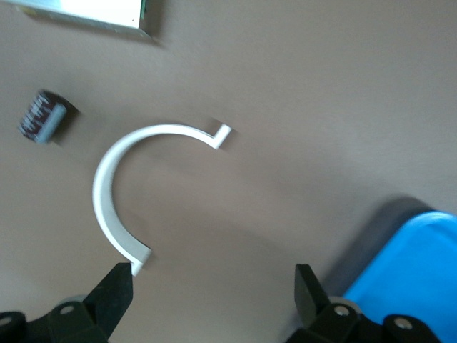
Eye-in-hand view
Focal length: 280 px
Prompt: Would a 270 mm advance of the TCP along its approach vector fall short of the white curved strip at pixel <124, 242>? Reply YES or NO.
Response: NO

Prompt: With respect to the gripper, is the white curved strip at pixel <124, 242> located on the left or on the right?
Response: Easy: left.

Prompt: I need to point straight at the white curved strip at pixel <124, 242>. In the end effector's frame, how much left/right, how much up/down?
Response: Move the gripper 109 mm to the left and 27 mm down.

